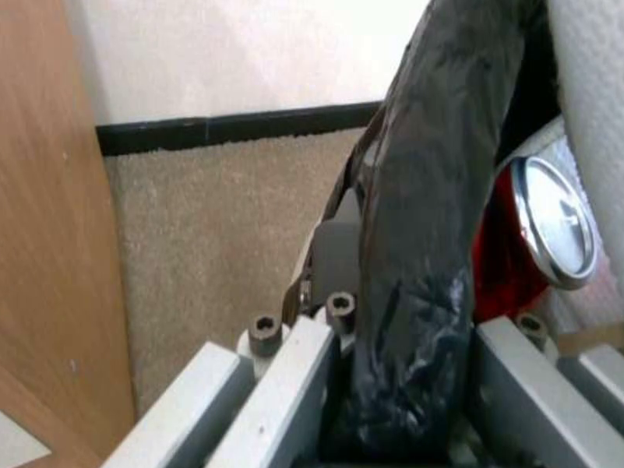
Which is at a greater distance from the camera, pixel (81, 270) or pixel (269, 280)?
pixel (269, 280)
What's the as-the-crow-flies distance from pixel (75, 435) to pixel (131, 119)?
465 mm
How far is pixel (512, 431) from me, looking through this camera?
76 mm
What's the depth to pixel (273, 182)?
690 mm
